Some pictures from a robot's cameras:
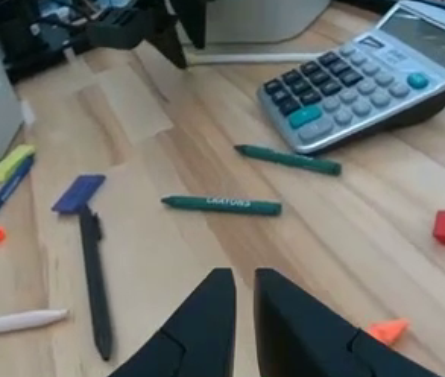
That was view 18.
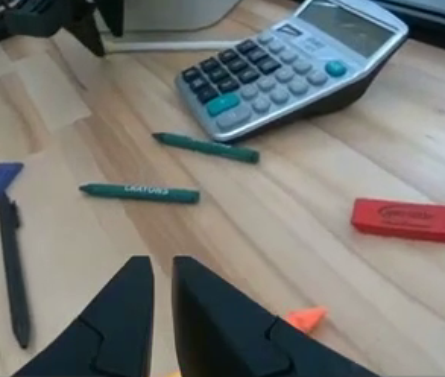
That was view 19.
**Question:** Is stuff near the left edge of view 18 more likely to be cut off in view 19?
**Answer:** yes

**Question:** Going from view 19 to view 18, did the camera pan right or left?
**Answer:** left

